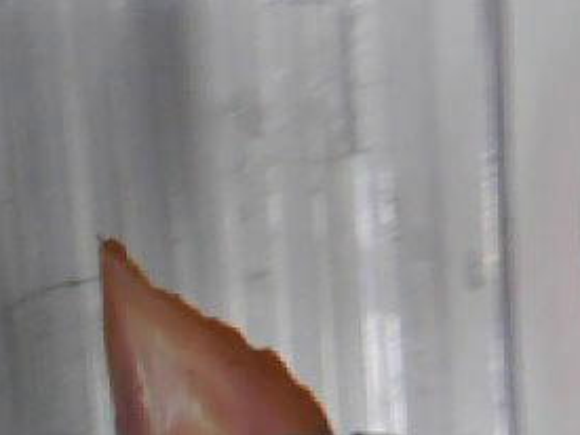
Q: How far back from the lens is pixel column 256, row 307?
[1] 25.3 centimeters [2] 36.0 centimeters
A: [1] 25.3 centimeters
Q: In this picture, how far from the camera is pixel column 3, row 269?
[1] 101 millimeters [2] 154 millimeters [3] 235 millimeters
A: [3] 235 millimeters
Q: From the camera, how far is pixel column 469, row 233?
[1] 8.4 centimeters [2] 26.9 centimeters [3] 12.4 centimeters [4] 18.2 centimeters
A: [2] 26.9 centimeters
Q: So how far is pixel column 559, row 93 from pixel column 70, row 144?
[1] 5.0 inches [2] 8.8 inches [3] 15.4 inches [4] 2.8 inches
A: [1] 5.0 inches
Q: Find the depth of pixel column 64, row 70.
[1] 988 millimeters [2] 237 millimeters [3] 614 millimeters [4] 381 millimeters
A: [2] 237 millimeters
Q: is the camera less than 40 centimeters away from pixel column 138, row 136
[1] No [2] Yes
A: [2] Yes
